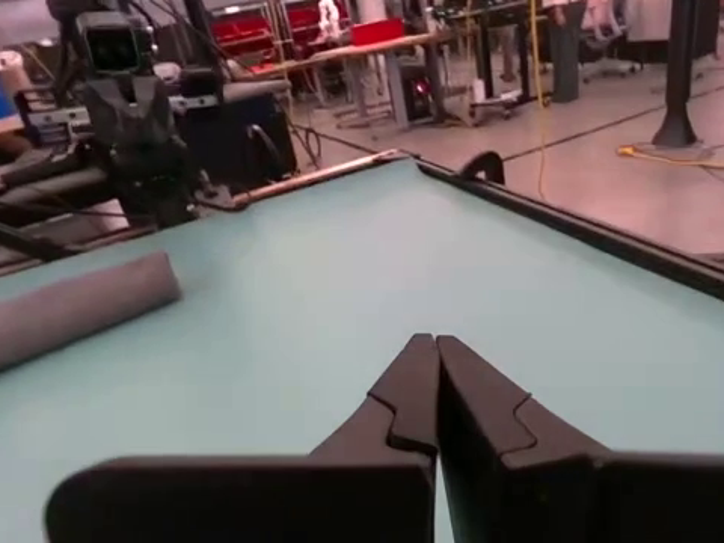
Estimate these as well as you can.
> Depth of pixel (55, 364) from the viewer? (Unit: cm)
about 49.9 cm
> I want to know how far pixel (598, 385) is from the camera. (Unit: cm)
about 31.8 cm
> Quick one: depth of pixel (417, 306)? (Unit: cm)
about 45.6 cm
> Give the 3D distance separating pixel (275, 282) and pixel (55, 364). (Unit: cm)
about 23.1 cm
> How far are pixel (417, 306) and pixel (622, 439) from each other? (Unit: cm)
about 21.6 cm
